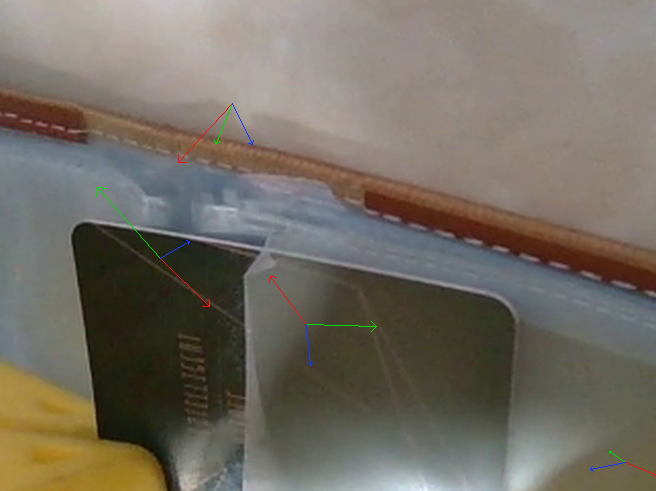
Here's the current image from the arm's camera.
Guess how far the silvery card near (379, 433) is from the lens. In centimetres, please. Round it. 9
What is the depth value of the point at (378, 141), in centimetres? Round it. 9
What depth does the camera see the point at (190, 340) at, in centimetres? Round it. 10
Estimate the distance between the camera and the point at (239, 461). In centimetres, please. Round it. 10
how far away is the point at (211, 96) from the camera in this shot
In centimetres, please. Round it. 10
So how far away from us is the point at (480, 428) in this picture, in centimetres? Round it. 8
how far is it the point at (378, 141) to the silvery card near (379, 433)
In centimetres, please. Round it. 3
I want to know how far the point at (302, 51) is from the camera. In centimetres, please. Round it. 9
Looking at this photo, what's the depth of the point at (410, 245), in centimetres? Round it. 8
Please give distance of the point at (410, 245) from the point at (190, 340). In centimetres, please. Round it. 3
